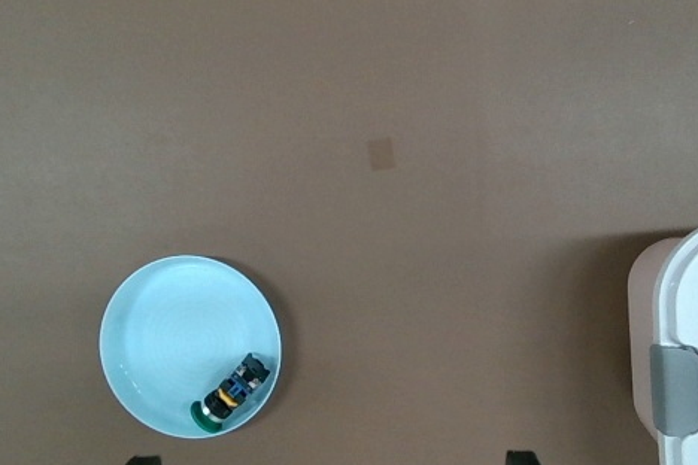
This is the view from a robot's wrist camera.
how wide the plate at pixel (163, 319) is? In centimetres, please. 18.3
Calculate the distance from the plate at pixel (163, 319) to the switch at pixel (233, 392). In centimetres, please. 10.9
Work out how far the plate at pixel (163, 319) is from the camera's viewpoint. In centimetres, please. 58.7
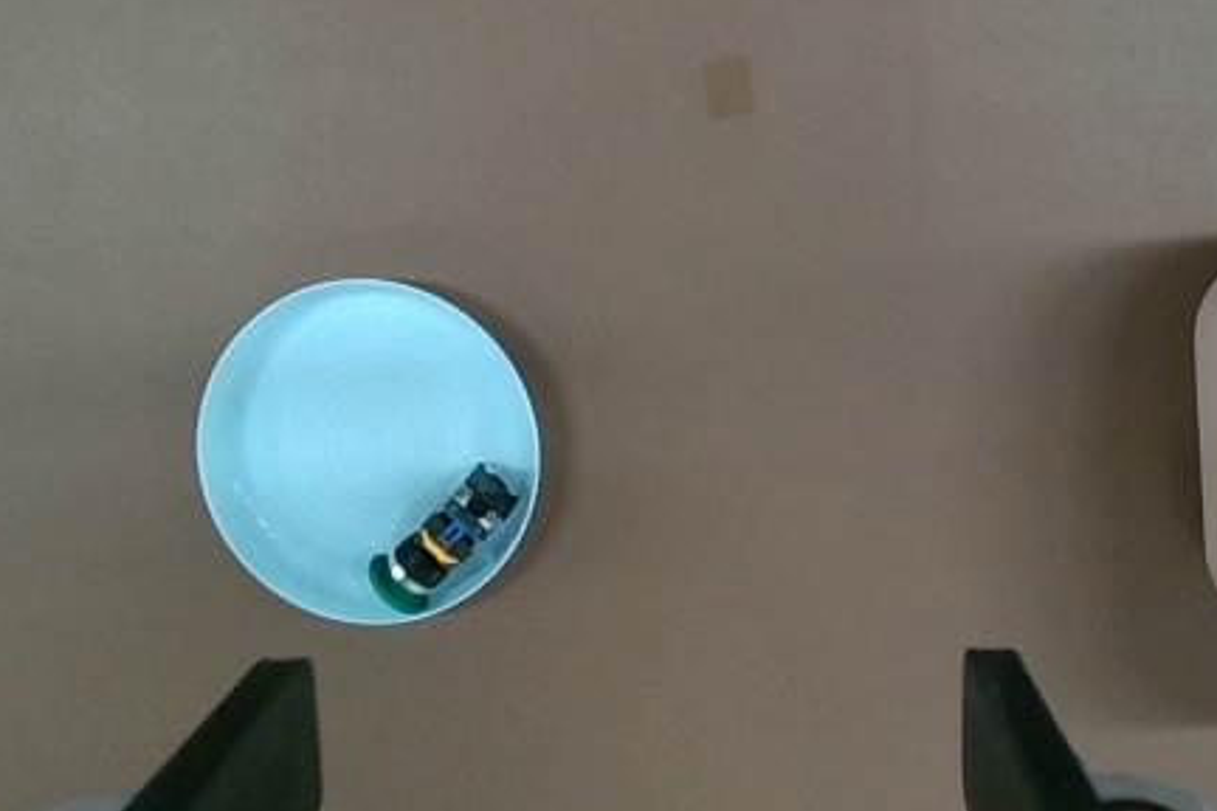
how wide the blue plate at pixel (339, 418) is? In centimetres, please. 18.3
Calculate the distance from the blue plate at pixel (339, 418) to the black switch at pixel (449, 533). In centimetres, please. 9.4
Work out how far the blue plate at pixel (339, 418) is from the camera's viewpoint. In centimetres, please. 58.7
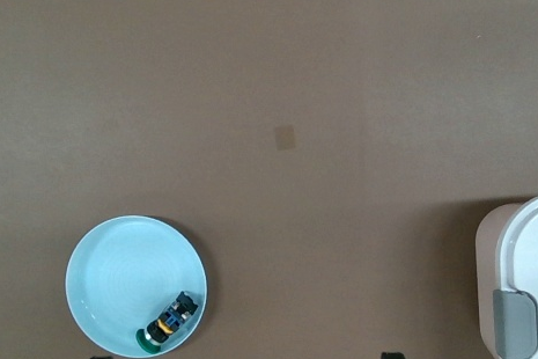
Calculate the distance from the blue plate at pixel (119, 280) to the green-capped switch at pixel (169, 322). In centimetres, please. 9.4
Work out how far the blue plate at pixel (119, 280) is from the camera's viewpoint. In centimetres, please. 58.8
